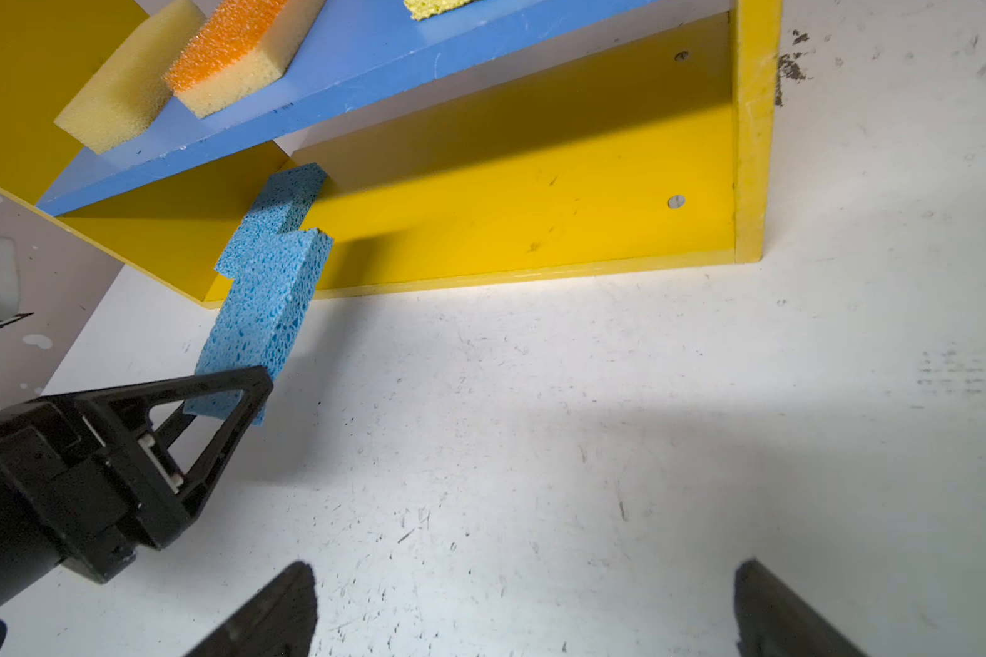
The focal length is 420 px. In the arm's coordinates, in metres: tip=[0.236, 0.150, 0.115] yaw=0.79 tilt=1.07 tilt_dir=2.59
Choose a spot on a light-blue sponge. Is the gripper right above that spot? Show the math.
Light-blue sponge: pixel (274, 259)
Spot straight below the gripper: (624, 605)
Error right in the image ≈ -0.194 m
Error up in the image ≈ 0.185 m
Image right, in the arm's axes = (cos(yaw), sin(yaw)) = (cos(0.79), sin(0.79)) = (0.704, 0.710)
Image up, in the arm's axes = (-sin(yaw), cos(yaw)) = (-0.710, 0.704)
Move = error right × image right + error up × image up = -0.194 × (0.704, 0.710) + 0.185 × (-0.710, 0.704) = (-0.268, -0.008) m
New position = tip + move = (0.236, 0.150) + (-0.268, -0.008) = (-0.032, 0.142) m
Distance to move = √((-0.268)² + (-0.008)²) = 0.268 m
Lined up (within 0.02 m)? 0.268 ≥ 0.02, so no
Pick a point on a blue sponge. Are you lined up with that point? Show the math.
Blue sponge: pixel (278, 210)
Spot straight below the gripper: (624, 605)
Error right in the image ≈ -0.293 m
Error up in the image ≈ 0.314 m
Image right, in the arm's axes = (cos(yaw), sin(yaw)) = (cos(0.79), sin(0.79)) = (0.704, 0.710)
Image up, in the arm's axes = (-sin(yaw), cos(yaw)) = (-0.710, 0.704)
Move = error right × image right + error up × image up = -0.293 × (0.704, 0.710) + 0.314 × (-0.710, 0.704) = (-0.429, 0.013) m
New position = tip + move = (0.236, 0.150) + (-0.429, 0.013) = (-0.193, 0.163) m
Distance to move = √((-0.429)² + 0.013²) = 0.429 m
Lined up (within 0.02 m)? 0.429 ≥ 0.02, so no
